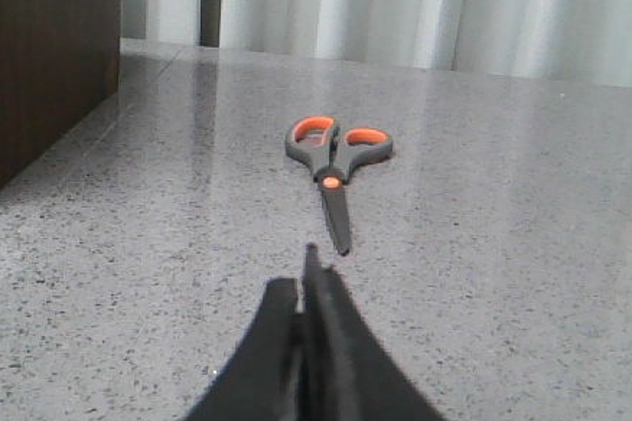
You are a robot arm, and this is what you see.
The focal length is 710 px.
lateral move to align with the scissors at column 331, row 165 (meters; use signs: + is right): 0.019
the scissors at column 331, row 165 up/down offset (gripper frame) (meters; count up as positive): -0.116
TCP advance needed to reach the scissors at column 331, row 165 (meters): 0.341
